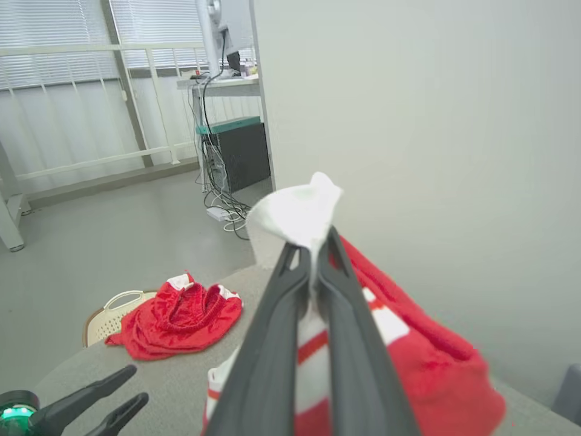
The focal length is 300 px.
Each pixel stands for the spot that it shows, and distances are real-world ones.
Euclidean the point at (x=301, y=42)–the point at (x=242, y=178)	1.46 meters
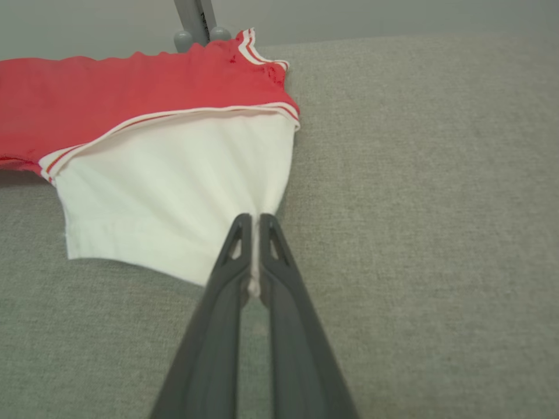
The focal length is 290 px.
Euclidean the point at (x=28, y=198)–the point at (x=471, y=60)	0.35 meters
